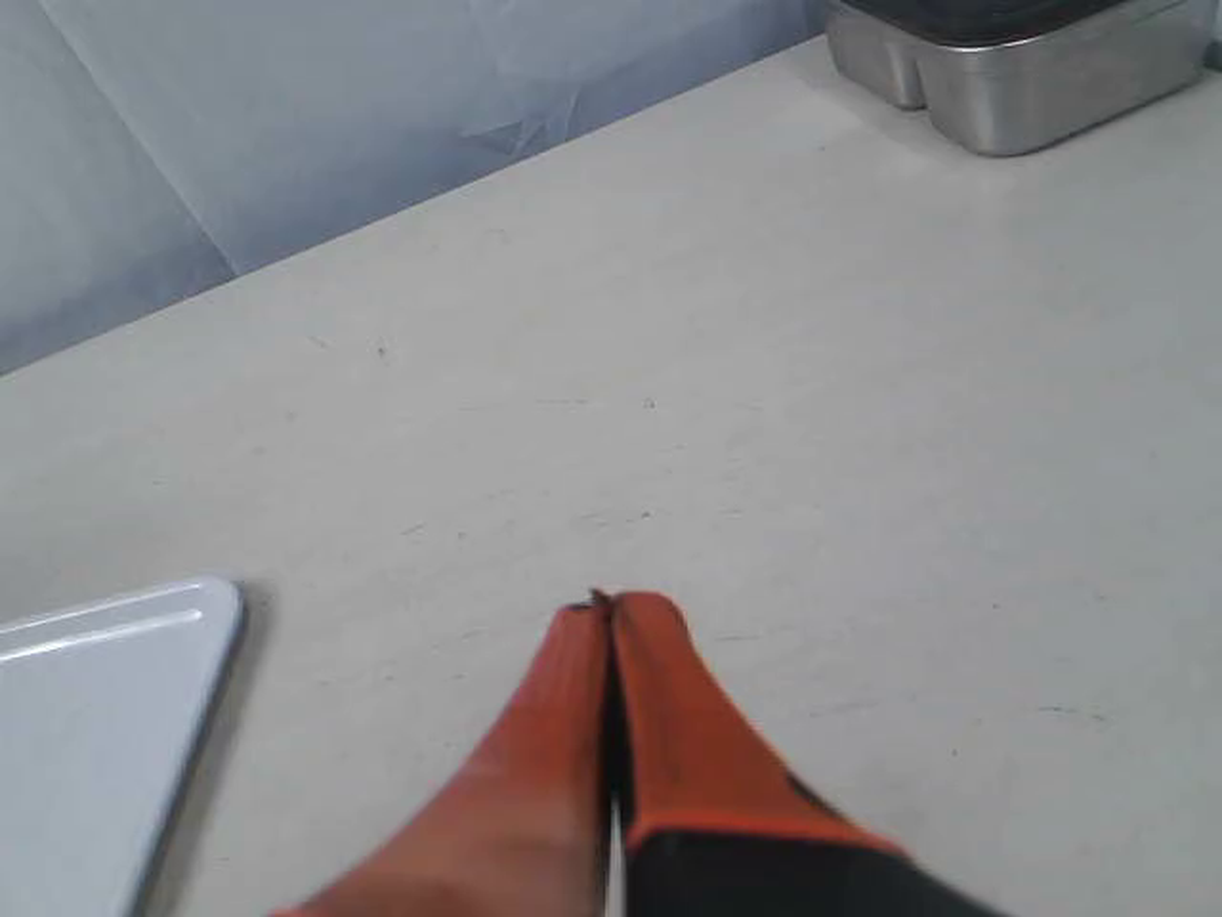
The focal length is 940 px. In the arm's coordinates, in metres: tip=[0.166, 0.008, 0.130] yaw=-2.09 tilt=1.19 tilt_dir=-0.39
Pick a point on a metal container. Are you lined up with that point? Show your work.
Metal container: at (1012, 65)
Going straight down, the gripper lands: below the image
Gap right in the image: about 0.152 m
Gap up in the image: about 0.357 m
Image right, in the arm's axes = (cos(yaw), sin(yaw)) = (cos(-2.09), sin(-2.09)) = (-0.496, -0.868)
Image up, in the arm's axes = (-sin(yaw), cos(yaw)) = (0.868, -0.496)
Move = gap right * image right + gap up * image up = 0.152 * (-0.496, -0.868) + 0.357 * (0.868, -0.496) = (0.234, -0.309) m
New position = tip + move = (0.166, 0.008) + (0.234, -0.309) = (0.400, -0.301) m
Distance to move = sqrt(0.234^2 + (-0.309)^2) = 0.388 m
Lined up (within 0.02 m)? 0.388 >= 0.02, so no
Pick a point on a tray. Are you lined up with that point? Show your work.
Tray: at (115, 669)
Going straight down, the gripper lands: below the image
Gap right in the image: about -0.263 m
Gap up in the image: about 0.148 m
Image right, in the arm's axes = (cos(yaw), sin(yaw)) = (cos(-2.09), sin(-2.09)) = (-0.496, -0.868)
Image up, in the arm's axes = (-sin(yaw), cos(yaw)) = (0.868, -0.496)
Move = gap right * image right + gap up * image up = -0.263 * (-0.496, -0.868) + 0.148 * (0.868, -0.496) = (0.259, 0.155) m
New position = tip + move = (0.166, 0.008) + (0.259, 0.155) = (0.425, 0.163) m
Distance to move = sqrt(0.259^2 + 0.155^2) = 0.302 m
Lined up (within 0.02 m)? 0.302 >= 0.02, so no
